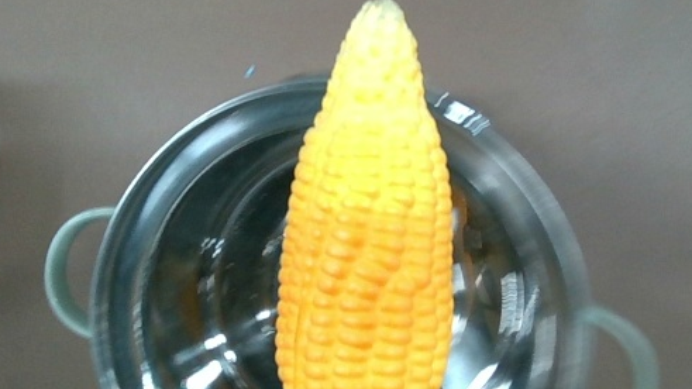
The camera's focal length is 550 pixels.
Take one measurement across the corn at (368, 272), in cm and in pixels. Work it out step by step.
Real size ~ 4.1 cm
Opposite edges: (281, 272), (450, 272)
Size in the image = 450 - 281 = 169 px
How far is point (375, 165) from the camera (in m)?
0.121
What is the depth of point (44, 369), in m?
0.414
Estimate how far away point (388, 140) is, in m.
0.122
